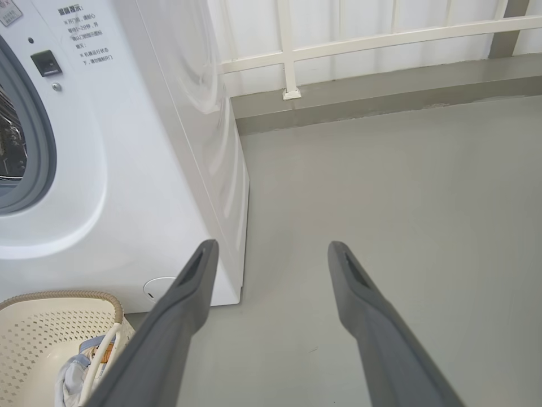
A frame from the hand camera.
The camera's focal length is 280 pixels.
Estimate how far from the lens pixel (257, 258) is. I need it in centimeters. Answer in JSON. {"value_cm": 61.4}
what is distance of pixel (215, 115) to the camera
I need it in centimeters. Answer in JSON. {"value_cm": 51.0}
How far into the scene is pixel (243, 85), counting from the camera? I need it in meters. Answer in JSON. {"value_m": 1.130}
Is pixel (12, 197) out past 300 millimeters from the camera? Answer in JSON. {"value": true}
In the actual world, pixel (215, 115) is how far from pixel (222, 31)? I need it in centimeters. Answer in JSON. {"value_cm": 63.7}
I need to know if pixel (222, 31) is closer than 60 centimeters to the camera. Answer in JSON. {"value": false}
